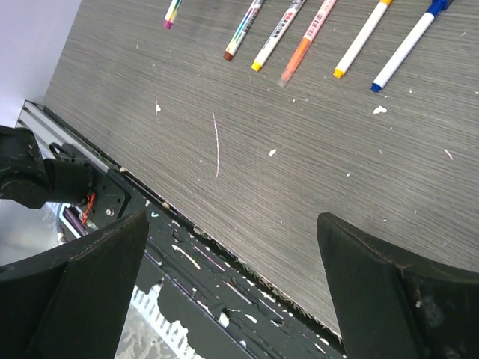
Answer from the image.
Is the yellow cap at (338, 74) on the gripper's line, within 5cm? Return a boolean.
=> false
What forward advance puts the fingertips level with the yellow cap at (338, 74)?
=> 17.3cm
